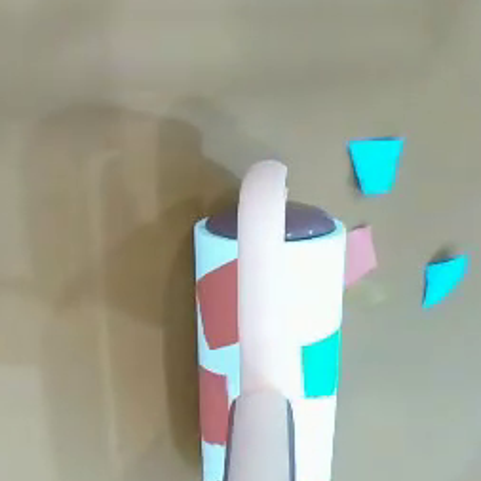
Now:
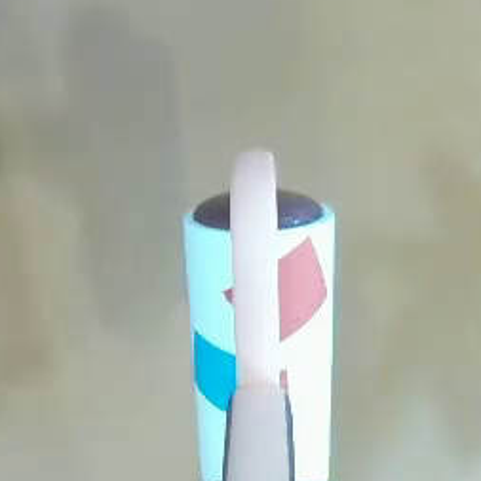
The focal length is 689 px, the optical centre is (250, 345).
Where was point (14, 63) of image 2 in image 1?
out of view
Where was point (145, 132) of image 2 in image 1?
out of view
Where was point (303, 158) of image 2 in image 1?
out of view
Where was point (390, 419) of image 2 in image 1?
out of view
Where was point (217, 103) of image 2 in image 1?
out of view
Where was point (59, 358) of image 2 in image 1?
out of view
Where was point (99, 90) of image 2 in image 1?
out of view
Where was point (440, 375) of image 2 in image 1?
out of view
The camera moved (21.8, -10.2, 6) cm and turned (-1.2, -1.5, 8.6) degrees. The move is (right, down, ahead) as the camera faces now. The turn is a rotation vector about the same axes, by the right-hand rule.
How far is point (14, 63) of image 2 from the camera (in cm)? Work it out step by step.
Same point in image 1: out of view, so can't triangulate
Estimated depth ≈ 23.2 cm
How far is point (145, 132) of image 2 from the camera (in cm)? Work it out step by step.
Same point in image 1: out of view, so can't triangulate
Estimated depth ≈ 27.8 cm
